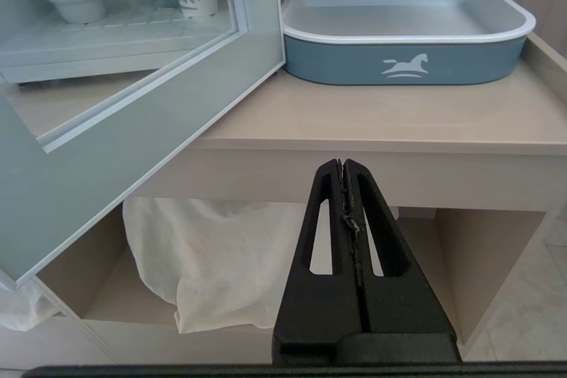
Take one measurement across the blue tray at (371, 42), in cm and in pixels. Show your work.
True size ≈ 30.3 cm
Endpoints: (284, 42), (524, 42)
Size in the image = 524 - 284 = 240 px
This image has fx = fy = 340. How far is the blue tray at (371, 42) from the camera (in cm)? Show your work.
Distance = focal length × true size / size in the image = 340 × 30.3 / 240 = 42.9 cm
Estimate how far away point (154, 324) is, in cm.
74.0
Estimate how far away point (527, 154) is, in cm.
34.7
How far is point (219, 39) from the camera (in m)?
0.360
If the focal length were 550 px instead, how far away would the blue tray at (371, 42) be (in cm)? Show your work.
Distance = focal length × true size / size in the image = 550 × 30.3 / 240 = 69.4 cm
